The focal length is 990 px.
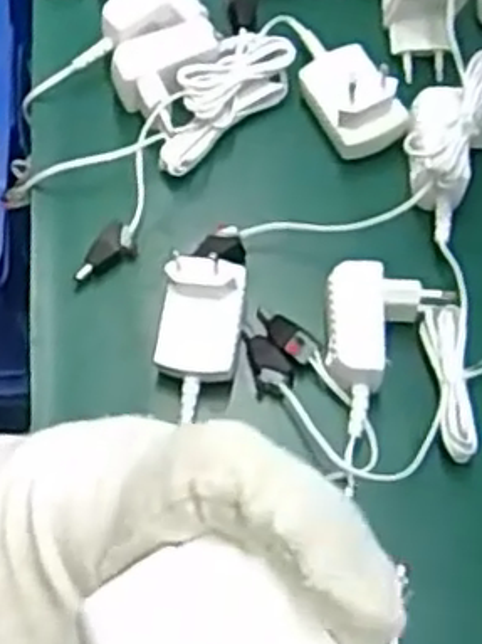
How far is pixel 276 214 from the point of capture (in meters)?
0.534

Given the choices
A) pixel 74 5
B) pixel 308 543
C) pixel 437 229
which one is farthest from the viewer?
pixel 74 5

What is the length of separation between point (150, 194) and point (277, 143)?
3.12 inches

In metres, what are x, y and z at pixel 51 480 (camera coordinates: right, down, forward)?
(-0.041, 0.034, 0.214)

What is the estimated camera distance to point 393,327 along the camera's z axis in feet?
1.717

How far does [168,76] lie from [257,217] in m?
0.093

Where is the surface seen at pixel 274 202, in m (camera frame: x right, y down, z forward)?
(0.018, -0.065, 0.540)

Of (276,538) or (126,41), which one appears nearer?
(276,538)

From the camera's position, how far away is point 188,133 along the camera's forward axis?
54.5 centimetres

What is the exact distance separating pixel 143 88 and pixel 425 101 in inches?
6.04

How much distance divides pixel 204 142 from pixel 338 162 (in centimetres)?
7.7

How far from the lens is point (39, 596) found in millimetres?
218

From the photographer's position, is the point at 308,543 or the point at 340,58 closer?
the point at 308,543

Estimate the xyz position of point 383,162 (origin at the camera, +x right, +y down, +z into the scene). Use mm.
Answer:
(78, -88, 550)

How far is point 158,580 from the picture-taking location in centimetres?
20.3

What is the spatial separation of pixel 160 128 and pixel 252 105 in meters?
0.057

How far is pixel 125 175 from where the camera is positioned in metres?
0.552

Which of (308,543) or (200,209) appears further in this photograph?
(200,209)

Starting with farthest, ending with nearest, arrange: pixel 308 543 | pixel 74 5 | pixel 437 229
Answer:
1. pixel 74 5
2. pixel 437 229
3. pixel 308 543

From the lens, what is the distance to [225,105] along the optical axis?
0.547m

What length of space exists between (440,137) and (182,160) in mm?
136

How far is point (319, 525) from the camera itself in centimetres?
19.0

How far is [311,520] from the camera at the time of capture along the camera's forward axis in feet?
0.625
